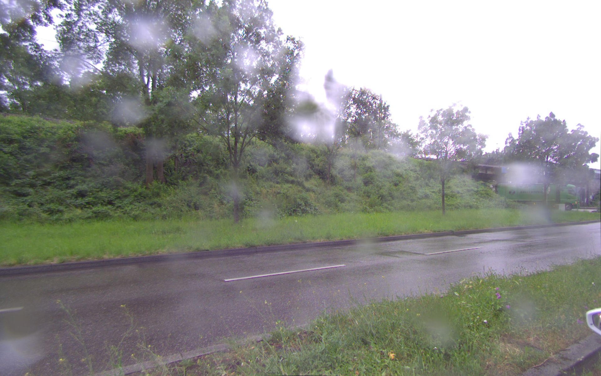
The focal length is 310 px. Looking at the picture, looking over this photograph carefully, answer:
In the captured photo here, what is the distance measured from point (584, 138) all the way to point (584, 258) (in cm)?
2754

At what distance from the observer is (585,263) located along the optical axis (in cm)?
595

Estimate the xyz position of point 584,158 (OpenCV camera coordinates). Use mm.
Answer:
(23413, -2560, 25643)

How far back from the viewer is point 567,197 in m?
44.0

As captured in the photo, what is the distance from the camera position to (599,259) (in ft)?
19.2

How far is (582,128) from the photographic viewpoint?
2600cm

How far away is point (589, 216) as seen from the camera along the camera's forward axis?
2422cm

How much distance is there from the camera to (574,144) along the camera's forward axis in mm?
26094

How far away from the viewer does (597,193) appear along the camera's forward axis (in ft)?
223

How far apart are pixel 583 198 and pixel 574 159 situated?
56580 millimetres

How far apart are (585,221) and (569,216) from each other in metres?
2.01

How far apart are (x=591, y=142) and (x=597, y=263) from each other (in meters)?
28.9

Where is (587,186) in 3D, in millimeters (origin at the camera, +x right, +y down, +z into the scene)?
(62642, -780, 67862)

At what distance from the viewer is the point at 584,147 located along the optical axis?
87.0ft

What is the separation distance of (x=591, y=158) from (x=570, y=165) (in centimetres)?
149

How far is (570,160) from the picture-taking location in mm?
29277

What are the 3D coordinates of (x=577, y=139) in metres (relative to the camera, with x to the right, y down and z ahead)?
(24.07, -4.29, 26.95)

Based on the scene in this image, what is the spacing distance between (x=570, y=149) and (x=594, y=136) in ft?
12.6
